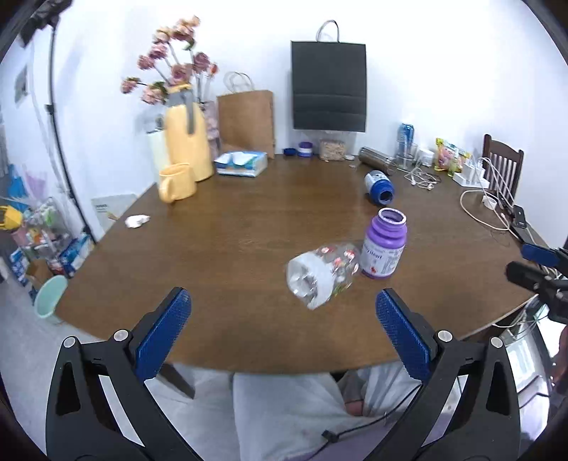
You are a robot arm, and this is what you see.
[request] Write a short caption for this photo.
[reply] A robot gripper reaches toward a brown table holding bottles, a mug and a vase of flowers.
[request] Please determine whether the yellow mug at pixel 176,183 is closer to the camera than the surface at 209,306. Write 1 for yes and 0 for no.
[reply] 0
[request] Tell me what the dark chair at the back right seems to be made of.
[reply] The chair seems to be made of dark wood.
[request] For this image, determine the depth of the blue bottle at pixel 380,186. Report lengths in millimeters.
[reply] 471
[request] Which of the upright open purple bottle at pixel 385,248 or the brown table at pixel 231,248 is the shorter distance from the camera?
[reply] upright open purple bottle
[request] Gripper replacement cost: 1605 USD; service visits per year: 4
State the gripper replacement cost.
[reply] 1605 USD
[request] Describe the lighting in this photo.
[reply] Bright and fairly even
